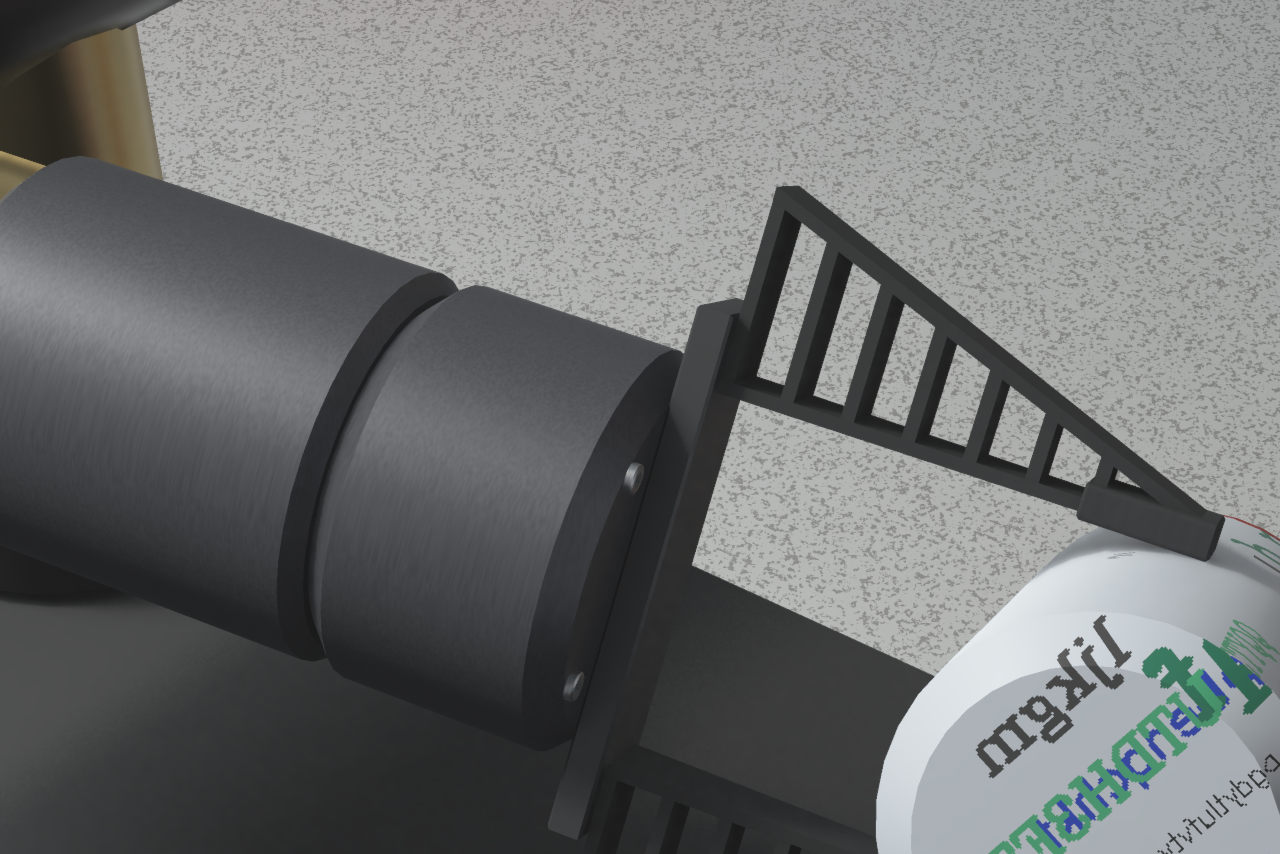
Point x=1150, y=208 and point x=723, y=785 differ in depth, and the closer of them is point x=723, y=785.
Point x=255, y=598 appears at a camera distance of 0.41 m.
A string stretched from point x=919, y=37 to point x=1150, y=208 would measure 0.26 m.
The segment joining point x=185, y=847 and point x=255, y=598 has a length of 0.16 m.
